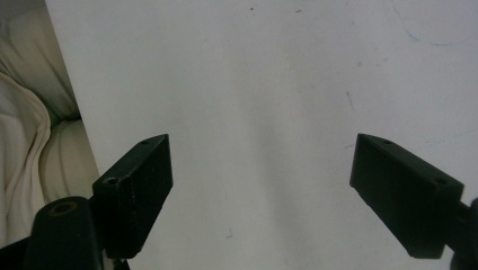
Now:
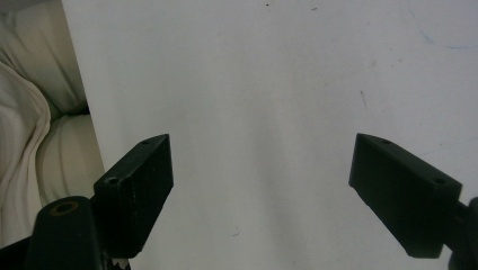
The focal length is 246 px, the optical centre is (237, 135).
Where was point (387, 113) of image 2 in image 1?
[373, 112]
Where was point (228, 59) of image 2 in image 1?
[215, 64]
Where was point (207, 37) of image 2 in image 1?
[194, 44]
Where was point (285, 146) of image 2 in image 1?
[274, 149]
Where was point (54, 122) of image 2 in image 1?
[54, 128]
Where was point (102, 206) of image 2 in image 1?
on the gripper
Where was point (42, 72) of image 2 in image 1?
[38, 79]
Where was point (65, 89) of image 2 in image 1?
[62, 94]
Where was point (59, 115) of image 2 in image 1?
[58, 121]
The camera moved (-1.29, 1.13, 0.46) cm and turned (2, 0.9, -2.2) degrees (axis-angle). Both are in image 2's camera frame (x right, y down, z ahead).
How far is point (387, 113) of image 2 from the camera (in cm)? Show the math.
In image 1: (373, 112)
Lens distortion: small
Corrected for the turn = (373, 112) rotated by (-2, -0.9, 2.2) degrees = (368, 126)
Parallax in x = 368 − 387 = -19 px
Pixels from centre = 368 − 237 = 131 px
Depth = (focal length × move right − pixels from centre × move ahead) ÷ parallax = (246 × (-1.29) − 131 × 0.46) ÷ (-19) = (-317.34 − 60.26) ÷ (-19) = -377.6 ÷ (-19) = 19.9 cm
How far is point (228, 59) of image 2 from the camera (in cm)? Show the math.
In image 1: (215, 64)
Lens distortion: small
Corrected for the turn = (215, 64) rotated by (-2, -0.9, 2.2) degrees = (214, 72)
Parallax in x = 214 − 228 = -14 px
Pixels from centre = 214 − 237 = -23 px
Depth = (focal length × move right − pixels from centre × move ahead) ÷ parallax = (246 × (-1.29) − (-23) × 0.46) ÷ (-14) = (-317.34 − (-10.58)) ÷ (-14) = -306.76 ÷ (-14) = 21.9 cm
